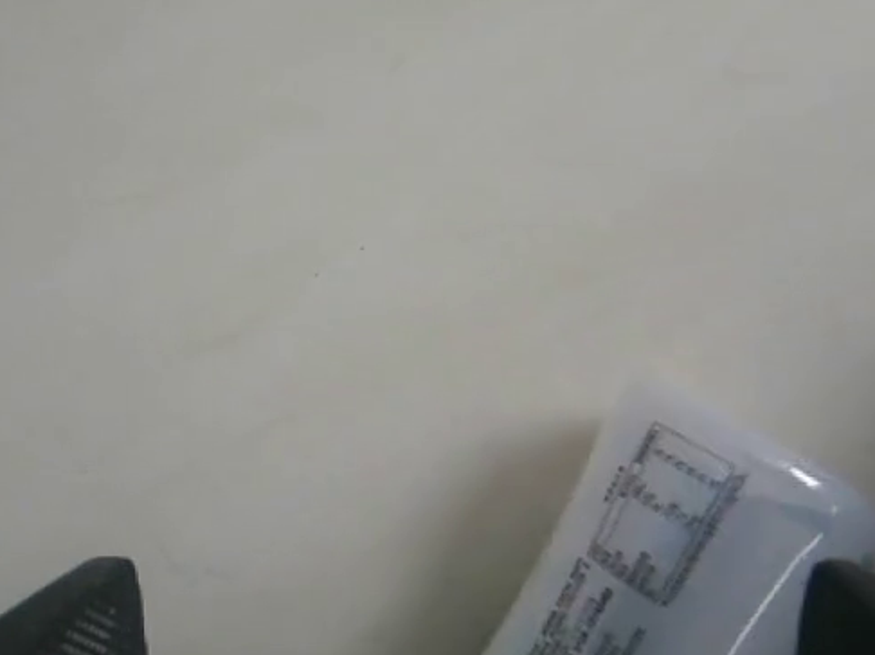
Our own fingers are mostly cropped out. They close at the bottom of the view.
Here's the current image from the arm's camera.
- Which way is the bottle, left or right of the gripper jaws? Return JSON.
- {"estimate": "right"}
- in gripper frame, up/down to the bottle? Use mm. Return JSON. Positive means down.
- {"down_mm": 41}
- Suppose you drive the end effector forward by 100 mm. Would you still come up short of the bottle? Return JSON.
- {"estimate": false}
